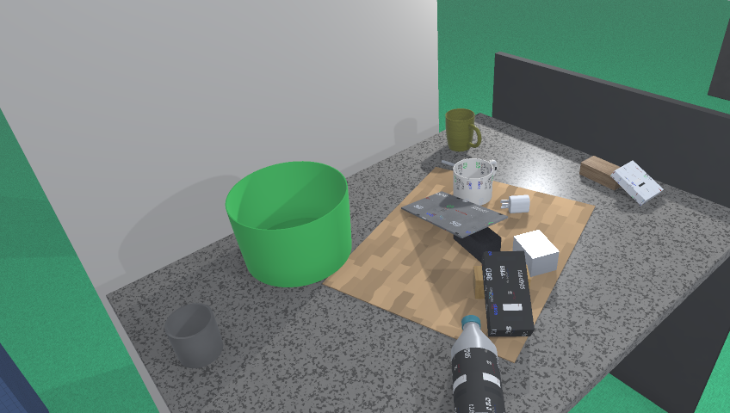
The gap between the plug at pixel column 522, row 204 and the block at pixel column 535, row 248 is 0.111 m.
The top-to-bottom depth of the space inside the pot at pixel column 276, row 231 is 0.141 m.
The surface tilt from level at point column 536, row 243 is 0°.
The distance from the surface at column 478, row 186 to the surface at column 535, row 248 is 0.218 m.
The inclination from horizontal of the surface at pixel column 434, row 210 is 16°.
